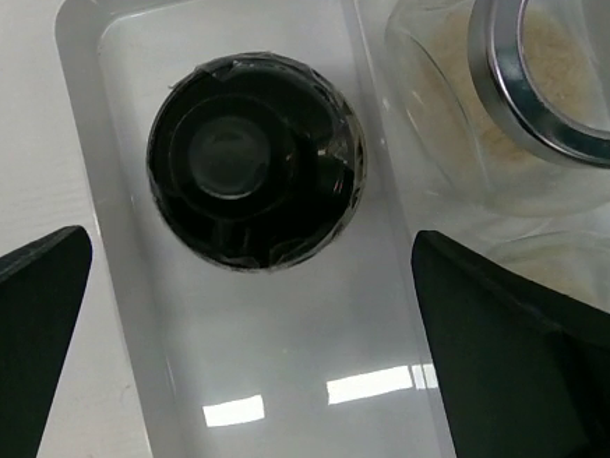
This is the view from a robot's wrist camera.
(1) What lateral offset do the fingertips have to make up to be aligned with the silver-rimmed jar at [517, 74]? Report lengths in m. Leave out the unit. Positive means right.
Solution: 0.067
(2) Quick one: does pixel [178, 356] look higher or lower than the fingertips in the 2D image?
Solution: Lower.
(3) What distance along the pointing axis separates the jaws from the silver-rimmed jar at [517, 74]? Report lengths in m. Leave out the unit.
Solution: 0.025
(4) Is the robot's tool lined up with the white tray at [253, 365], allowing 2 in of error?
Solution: No.
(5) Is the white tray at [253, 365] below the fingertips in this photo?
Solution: Yes.
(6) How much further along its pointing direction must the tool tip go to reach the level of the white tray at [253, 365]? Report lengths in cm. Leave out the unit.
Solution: 1.0
